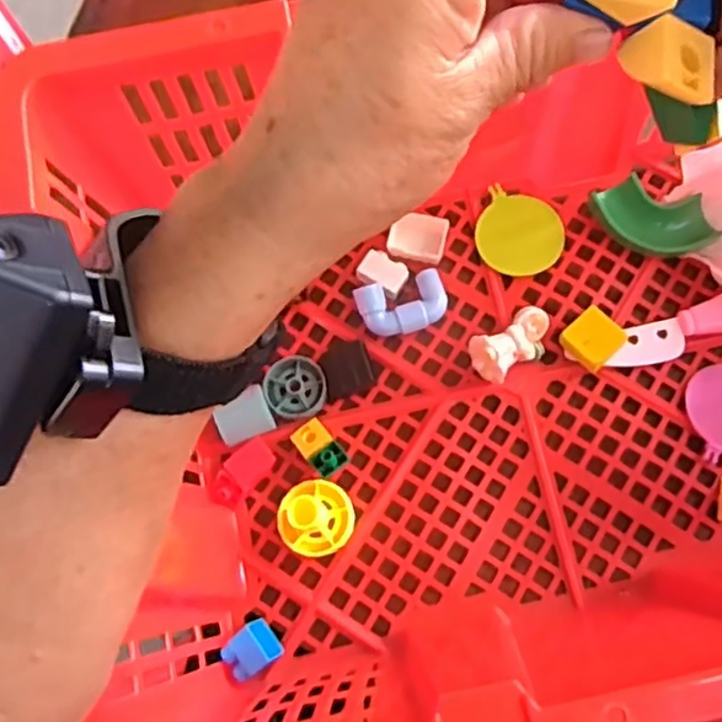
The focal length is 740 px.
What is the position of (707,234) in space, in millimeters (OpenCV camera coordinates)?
(229, -83, 468)

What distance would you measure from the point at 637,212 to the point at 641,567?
0.764 feet

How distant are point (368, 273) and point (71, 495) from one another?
0.286 metres

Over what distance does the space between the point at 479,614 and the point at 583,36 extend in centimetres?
32.5

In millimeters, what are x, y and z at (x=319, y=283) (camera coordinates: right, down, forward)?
(-26, -51, 487)

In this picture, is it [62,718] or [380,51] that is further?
[62,718]

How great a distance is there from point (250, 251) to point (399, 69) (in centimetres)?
6.2

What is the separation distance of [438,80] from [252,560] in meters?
0.333

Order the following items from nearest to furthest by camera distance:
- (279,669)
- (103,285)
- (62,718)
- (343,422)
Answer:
(103,285), (62,718), (279,669), (343,422)

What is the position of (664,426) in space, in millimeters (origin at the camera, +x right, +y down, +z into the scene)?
(190, 40, 443)

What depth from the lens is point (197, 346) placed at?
0.212 m

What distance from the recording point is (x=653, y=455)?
43.6 centimetres

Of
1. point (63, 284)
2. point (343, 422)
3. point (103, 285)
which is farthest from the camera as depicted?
point (343, 422)

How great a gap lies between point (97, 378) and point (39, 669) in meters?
0.106

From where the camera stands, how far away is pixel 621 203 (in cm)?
48.3

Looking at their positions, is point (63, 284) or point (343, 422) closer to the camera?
point (63, 284)

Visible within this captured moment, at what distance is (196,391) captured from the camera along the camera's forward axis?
220 millimetres

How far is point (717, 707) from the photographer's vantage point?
0.265 meters

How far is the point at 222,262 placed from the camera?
0.673ft

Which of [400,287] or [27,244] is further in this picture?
[400,287]

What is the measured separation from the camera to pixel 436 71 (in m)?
0.186

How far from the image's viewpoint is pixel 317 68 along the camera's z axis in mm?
190

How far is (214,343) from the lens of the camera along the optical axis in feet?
0.702
